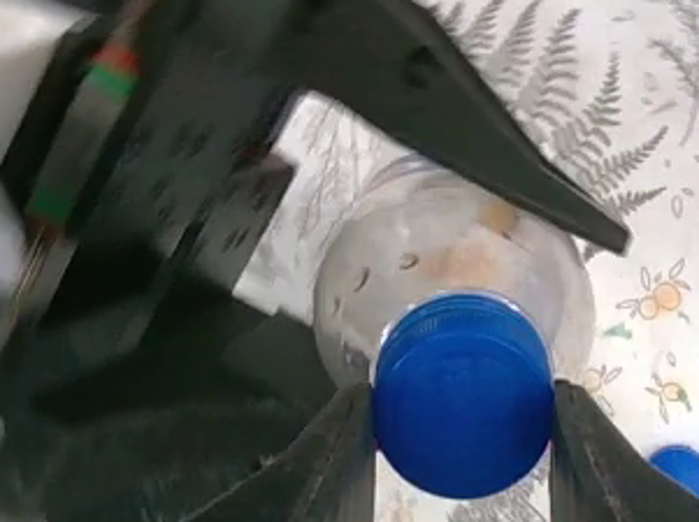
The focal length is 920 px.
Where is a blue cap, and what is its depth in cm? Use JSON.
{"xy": [465, 393], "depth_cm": 14.3}
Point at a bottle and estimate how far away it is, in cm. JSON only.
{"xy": [451, 298], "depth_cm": 15.5}
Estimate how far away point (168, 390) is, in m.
0.17
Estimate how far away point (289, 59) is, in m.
0.14
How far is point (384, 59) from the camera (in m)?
0.16
